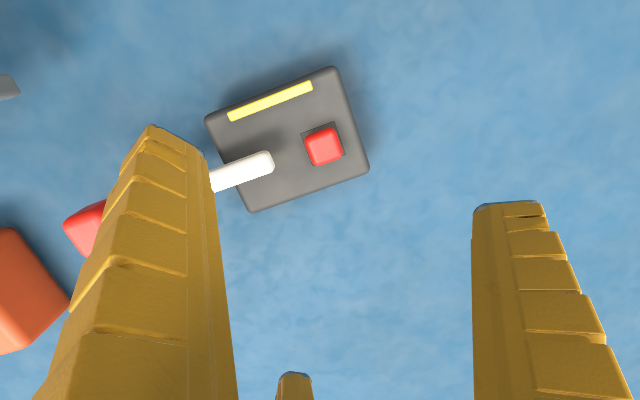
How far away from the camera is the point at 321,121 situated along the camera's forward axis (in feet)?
1.109

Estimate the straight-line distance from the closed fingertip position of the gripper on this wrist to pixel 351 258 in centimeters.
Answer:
33.9

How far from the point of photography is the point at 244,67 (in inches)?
14.50

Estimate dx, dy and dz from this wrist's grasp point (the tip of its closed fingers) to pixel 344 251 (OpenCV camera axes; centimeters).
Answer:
(3.3, 4.6, 32.7)

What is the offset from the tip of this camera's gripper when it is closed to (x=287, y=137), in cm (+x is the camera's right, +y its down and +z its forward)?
(-3.6, -9.1, 21.0)

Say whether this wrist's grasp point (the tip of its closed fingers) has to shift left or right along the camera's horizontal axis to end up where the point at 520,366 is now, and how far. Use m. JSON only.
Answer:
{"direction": "right", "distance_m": 0.037}

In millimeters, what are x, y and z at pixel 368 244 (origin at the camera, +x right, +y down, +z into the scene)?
(67, 62, 456)

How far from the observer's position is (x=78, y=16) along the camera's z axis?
347 mm

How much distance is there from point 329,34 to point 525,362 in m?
0.363

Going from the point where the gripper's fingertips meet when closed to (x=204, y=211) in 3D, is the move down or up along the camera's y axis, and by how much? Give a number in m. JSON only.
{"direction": "up", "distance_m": 0.023}

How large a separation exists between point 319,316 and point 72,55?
455mm

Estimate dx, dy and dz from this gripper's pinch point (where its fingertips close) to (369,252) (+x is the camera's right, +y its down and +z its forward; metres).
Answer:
(0.068, 0.048, 0.328)

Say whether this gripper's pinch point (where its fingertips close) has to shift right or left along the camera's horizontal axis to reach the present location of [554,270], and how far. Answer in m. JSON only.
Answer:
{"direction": "right", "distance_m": 0.057}

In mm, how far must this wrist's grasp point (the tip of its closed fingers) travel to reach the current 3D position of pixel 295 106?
234

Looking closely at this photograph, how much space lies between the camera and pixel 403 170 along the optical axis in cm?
41.7

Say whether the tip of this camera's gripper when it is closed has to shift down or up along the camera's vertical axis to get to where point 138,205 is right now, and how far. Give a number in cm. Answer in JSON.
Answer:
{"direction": "up", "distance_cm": 2.5}

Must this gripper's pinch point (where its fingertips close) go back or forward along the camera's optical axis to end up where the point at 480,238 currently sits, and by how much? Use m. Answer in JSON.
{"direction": "back", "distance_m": 0.029}

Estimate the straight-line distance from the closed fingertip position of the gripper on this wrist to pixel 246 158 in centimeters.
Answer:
20.6

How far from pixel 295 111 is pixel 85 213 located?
8.55 inches

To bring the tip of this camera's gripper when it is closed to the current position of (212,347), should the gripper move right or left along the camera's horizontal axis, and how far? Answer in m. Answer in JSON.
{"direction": "left", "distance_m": 0.020}
